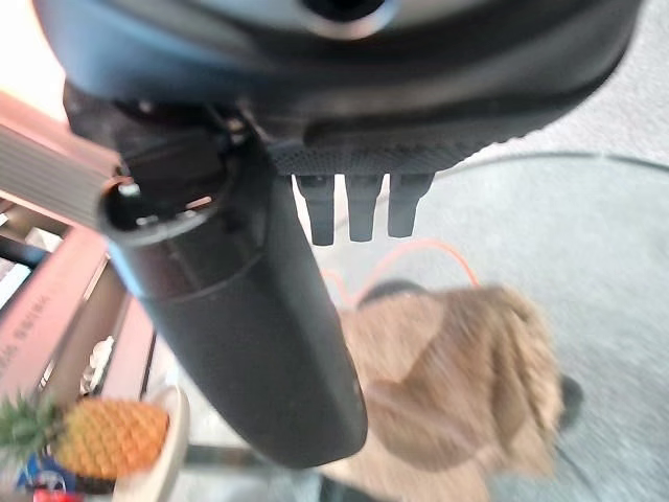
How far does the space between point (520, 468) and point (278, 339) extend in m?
0.150

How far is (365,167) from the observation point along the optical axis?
2.97 inches

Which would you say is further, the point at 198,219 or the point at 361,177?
the point at 361,177

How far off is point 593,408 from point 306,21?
535 millimetres

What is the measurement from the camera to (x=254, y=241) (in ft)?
0.198

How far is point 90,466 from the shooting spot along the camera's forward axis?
1.149ft

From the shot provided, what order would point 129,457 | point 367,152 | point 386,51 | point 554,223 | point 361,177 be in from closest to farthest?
point 386,51 < point 367,152 < point 361,177 < point 129,457 < point 554,223

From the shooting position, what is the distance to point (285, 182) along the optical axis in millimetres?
72

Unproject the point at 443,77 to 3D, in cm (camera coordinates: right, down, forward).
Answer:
(1.6, -2.8, 4.8)

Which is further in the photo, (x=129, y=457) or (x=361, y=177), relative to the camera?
(x=129, y=457)

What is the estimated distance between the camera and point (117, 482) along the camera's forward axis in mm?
394

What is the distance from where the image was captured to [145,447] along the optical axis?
0.353 metres

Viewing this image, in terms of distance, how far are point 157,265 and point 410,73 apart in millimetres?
53

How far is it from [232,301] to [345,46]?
4.8 cm

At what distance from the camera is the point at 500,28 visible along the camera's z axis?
0.043 m

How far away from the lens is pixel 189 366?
69 millimetres

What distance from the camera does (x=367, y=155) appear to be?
68 millimetres

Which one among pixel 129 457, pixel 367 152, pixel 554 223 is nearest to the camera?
pixel 367 152

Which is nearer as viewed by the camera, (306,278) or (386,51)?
(386,51)

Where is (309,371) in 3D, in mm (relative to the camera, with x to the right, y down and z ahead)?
(-6, 27, 77)

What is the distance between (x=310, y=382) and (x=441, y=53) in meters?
0.071

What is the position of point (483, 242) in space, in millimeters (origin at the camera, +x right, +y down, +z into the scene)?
(289, -35, 622)

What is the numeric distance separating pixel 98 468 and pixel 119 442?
39mm
